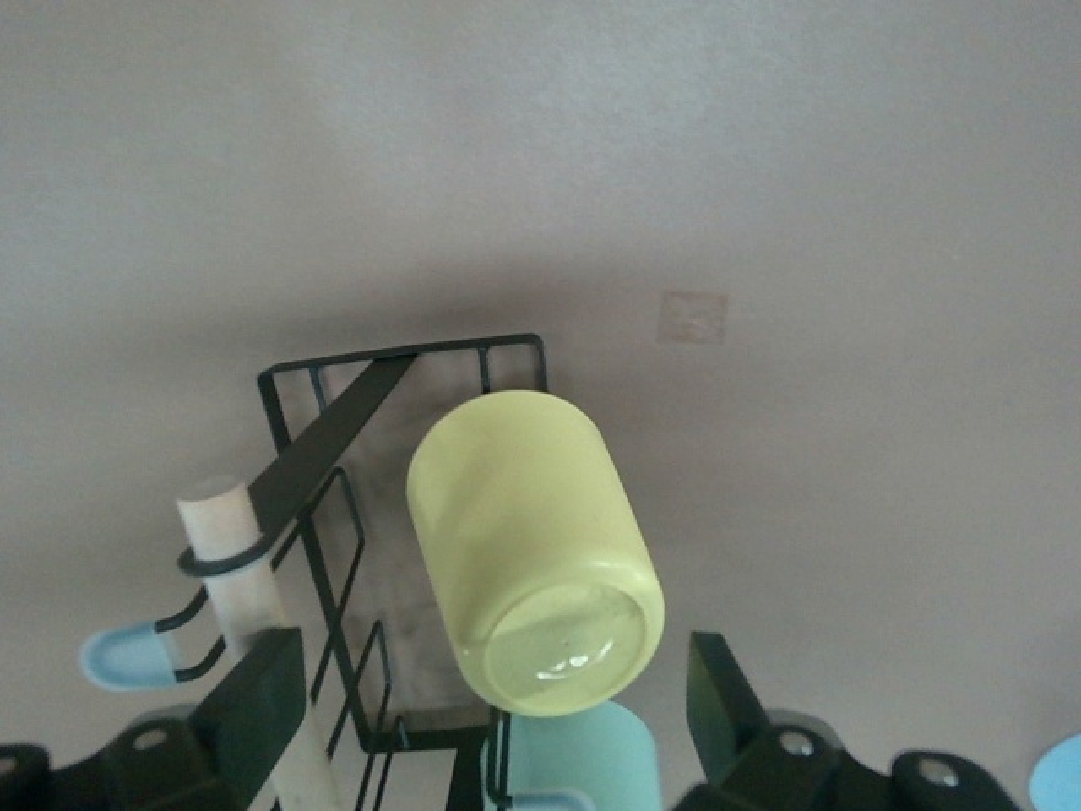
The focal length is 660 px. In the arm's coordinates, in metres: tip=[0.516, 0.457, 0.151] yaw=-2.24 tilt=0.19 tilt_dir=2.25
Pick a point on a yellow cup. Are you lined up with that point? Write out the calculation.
Yellow cup: pixel (532, 548)
Going straight down, the gripper lands at: (504, 625)
Error right in the picture ≈ 0.007 m
Error up in the picture ≈ 0.018 m
Picture right, in the arm's axes = (cos(yaw), sin(yaw)) = (cos(-2.24), sin(-2.24)) = (-0.620, -0.784)
Picture up, in the arm's axes = (-sin(yaw), cos(yaw)) = (0.784, -0.620)
Move = error right × picture right + error up × picture up = 0.007 × (-0.620, -0.784) + 0.018 × (0.784, -0.620) = (0.010, -0.017) m
Target = tip + move = (0.516, 0.457) + (0.010, -0.017) = (0.526, 0.440) m
Length of the move = √(0.010² + (-0.017)²) = 0.01972 m
Lined up (within 0.02 m)? 0.01972 < 0.02, so yes
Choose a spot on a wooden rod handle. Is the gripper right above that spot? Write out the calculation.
Wooden rod handle: pixel (247, 602)
Going straight down, the gripper lands at: (504, 625)
Error right in the picture ≈ -0.053 m
Error up in the picture ≈ 0.025 m
Picture right, in the arm's axes = (cos(yaw), sin(yaw)) = (cos(-2.24), sin(-2.24)) = (-0.620, -0.784)
Picture up, in the arm's axes = (-sin(yaw), cos(yaw)) = (0.784, -0.620)
Move = error right × picture right + error up × picture up = -0.053 × (-0.620, -0.784) + 0.025 × (0.784, -0.620) = (0.052, 0.026) m
Target = tip + move = (0.516, 0.457) + (0.052, 0.026) = (0.568, 0.483) m
Length of the move = √(0.052² + 0.026²) = 0.058 m
Lined up (within 0.02 m)? 0.058 ≥ 0.02, so no
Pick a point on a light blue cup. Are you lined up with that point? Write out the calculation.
Light blue cup: pixel (575, 762)
Going straight down, the gripper lands at: (504, 625)
Error right in the picture ≈ 0.020 m
Error up in the picture ≈ -0.091 m
Picture right, in the arm's axes = (cos(yaw), sin(yaw)) = (cos(-2.24), sin(-2.24)) = (-0.620, -0.784)
Picture up, in the arm's axes = (-sin(yaw), cos(yaw)) = (0.784, -0.620)
Move = error right × picture right + error up × picture up = 0.020 × (-0.620, -0.784) + (-0.091) × (0.784, -0.620) = (-0.084, 0.041) m
Target = tip + move = (0.516, 0.457) + (-0.084, 0.041) = (0.432, 0.498) m
Length of the move = √((-0.084)² + 0.041²) = 0.093 m
Lined up (within 0.02 m)? 0.093 ≥ 0.02, so no
